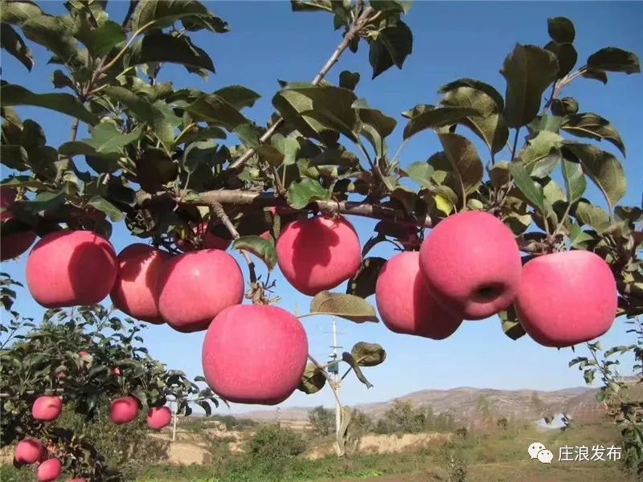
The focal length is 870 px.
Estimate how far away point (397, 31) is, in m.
0.796
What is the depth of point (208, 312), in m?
0.725
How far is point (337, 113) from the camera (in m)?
0.706
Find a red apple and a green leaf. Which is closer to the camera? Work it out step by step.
Red apple: pixel (255, 354), depth ≈ 69.0 cm
Green leaf: pixel (169, 51), depth ≈ 78.0 cm
Comparison: 69.0 < 78.0
Answer: red apple
